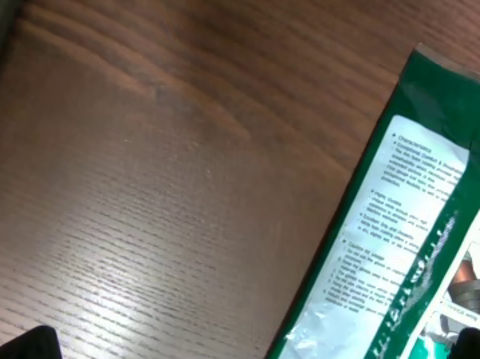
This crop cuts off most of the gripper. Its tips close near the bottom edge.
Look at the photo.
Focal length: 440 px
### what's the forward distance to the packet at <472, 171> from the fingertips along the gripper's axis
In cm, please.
I'd say 16.5 centimetres.

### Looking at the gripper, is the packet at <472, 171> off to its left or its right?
Right for the packet at <472, 171>.

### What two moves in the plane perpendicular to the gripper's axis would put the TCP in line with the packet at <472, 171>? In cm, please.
Go 13.0 centimetres right and 2.5 centimetres down.

